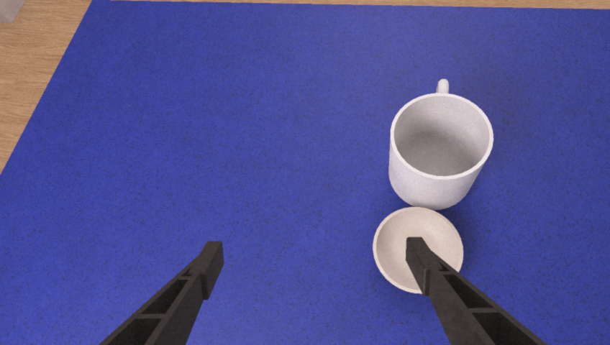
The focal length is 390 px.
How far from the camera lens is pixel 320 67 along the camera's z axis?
20.25 inches

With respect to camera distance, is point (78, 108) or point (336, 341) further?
point (78, 108)

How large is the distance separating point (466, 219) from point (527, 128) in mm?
128

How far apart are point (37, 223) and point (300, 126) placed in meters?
0.351

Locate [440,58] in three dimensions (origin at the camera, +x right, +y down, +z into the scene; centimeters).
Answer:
(16.8, -14.1, 48.8)

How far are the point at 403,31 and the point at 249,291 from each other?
37.5 cm

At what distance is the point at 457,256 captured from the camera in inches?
14.73

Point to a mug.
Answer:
[437,149]

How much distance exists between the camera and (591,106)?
1.412 feet

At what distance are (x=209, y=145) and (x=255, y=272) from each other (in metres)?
0.172

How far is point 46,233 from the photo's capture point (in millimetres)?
486

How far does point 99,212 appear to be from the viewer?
19.08 inches

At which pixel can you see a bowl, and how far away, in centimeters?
[413,226], 40.6 centimeters

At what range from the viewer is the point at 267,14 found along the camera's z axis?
1.867ft

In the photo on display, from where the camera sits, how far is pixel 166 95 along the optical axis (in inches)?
21.28

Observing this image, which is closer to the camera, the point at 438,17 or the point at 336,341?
the point at 336,341

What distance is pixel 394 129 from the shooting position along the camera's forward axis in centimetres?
36.9

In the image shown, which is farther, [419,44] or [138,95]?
[138,95]

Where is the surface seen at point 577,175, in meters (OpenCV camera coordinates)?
(0.279, 0.003, 0.404)
